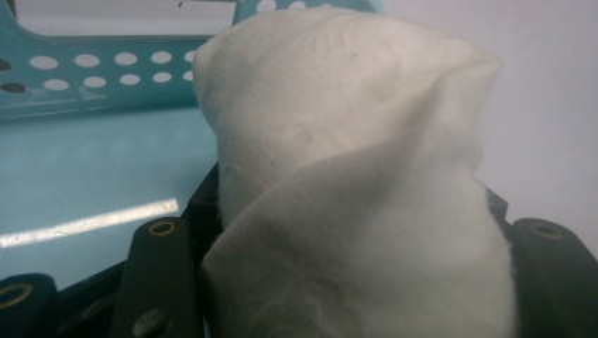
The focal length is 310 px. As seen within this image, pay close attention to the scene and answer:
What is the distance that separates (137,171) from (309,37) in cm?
12.6

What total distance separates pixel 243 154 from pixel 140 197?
0.111 m

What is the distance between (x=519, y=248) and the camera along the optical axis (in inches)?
2.65

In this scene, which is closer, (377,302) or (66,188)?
(377,302)

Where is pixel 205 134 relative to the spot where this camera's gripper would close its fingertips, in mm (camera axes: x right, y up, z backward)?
(-65, 22, -68)

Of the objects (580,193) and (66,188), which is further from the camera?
(580,193)

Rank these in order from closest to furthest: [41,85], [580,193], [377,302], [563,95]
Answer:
[377,302], [41,85], [580,193], [563,95]

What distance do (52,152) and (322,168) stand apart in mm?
151

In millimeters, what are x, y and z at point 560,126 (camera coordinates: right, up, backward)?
(284, 47, -330)

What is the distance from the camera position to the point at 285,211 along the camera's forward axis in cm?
6.0

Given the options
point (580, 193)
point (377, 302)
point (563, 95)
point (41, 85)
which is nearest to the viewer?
point (377, 302)

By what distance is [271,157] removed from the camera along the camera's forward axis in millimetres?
65

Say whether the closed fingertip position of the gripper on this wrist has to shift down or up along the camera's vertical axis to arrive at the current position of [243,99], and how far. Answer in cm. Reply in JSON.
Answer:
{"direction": "up", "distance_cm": 1.9}

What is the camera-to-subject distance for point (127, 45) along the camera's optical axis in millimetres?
128

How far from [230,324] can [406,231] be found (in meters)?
0.044

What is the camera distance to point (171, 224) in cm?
7.8

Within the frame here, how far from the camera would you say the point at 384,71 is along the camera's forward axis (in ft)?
0.225

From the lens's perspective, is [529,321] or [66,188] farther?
[66,188]

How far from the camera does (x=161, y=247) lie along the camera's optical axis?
2.74 inches

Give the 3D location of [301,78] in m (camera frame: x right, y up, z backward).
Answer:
(0.000, 0.021, -0.069)

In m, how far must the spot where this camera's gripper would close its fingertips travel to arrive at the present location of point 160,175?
0.098

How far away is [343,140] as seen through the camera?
64 mm

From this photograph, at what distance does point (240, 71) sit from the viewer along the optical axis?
7.7cm

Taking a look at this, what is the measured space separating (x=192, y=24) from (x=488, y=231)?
0.662ft

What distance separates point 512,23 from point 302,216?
0.430 m

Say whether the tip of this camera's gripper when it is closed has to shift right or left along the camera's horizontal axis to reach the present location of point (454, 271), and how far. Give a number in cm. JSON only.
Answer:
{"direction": "right", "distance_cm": 1.9}

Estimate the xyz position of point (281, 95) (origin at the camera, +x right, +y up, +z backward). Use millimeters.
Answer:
(-4, 17, -69)
